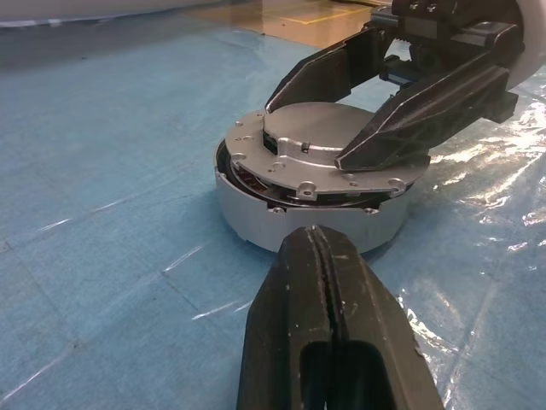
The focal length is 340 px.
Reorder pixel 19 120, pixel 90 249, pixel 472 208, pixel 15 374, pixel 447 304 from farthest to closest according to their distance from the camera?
pixel 19 120 > pixel 472 208 > pixel 90 249 > pixel 447 304 > pixel 15 374

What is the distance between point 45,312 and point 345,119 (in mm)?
148

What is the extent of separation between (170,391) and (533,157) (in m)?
0.26

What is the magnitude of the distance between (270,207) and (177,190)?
8.1 cm

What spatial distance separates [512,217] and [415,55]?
3.86 inches

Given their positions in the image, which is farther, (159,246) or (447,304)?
(159,246)

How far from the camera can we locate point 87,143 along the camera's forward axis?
8.96 inches

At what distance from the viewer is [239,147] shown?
14.4 cm

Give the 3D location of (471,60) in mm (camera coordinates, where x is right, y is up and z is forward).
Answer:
(76, 57, 128)

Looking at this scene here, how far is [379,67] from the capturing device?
0.593 ft

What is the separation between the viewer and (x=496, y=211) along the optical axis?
17.9 cm

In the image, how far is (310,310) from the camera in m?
0.06

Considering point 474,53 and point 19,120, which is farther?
point 19,120

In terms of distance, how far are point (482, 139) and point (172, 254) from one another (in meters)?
0.23

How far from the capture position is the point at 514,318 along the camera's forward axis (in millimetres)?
127

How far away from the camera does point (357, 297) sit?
65 millimetres

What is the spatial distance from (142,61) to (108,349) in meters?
0.34

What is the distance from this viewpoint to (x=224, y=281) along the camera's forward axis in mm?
139

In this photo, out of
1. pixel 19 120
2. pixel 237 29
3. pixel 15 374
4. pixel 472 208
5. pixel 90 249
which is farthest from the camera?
pixel 237 29

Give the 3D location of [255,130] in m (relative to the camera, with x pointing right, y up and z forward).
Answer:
(-0.009, 0.036, 0.158)

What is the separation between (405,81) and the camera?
167 mm

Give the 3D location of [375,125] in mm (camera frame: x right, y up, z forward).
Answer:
(36, 29, 120)

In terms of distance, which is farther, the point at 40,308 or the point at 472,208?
the point at 472,208
